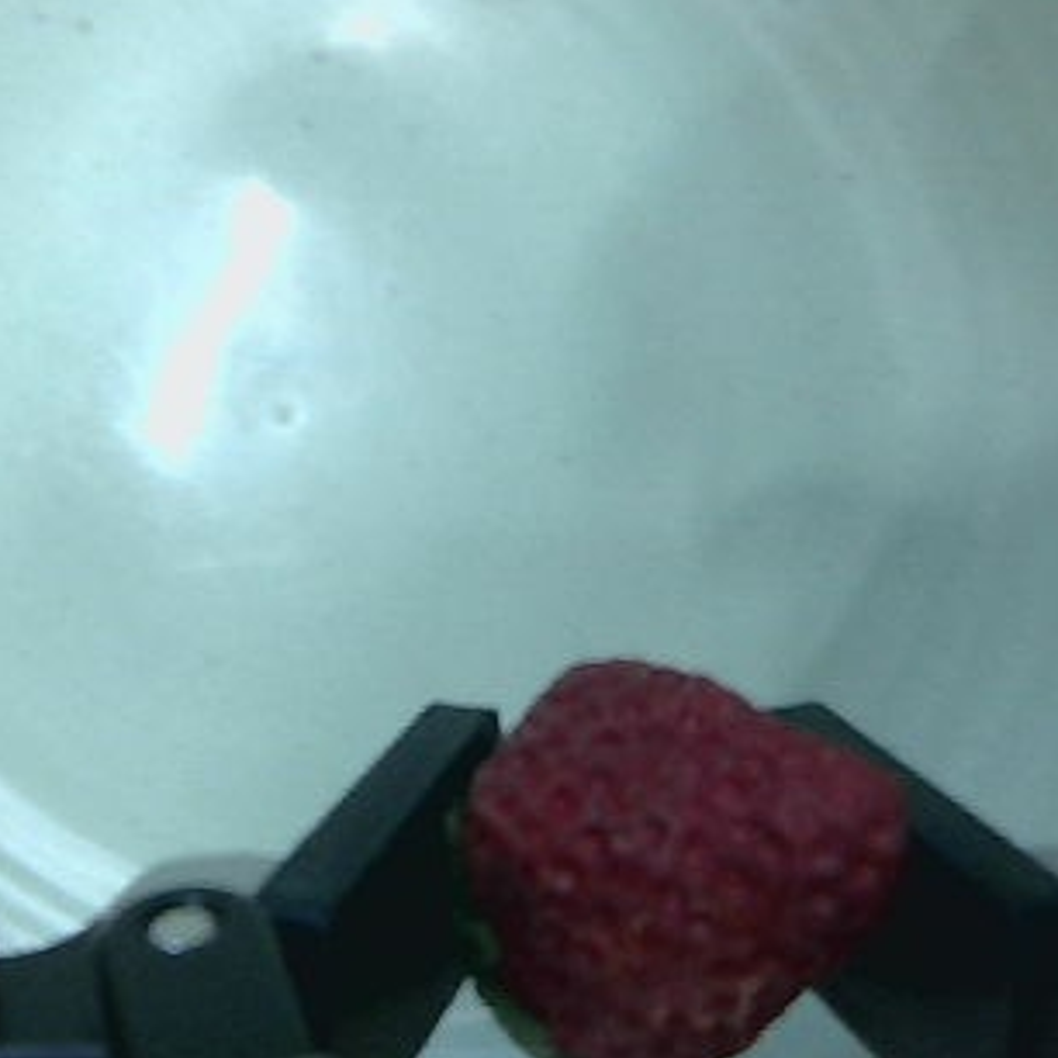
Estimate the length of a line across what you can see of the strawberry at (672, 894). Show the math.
Real size ≈ 2.9 cm
Edge pixels: (473, 790), (822, 973)
Size in the image = sqrt((822 - 473)^2 + (973 - 790)^2) = 394 px
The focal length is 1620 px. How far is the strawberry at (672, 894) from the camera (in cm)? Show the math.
Depth = focal length * real size / size in the image = 1620 * 2.9 / 394 = 11.9 cm
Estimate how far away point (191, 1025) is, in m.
0.097
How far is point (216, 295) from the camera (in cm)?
18.1
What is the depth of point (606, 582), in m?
0.180
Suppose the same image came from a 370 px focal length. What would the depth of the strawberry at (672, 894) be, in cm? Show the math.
Depth = focal length * real size / size in the image = 370 * 2.9 / 394 = 2.7 cm
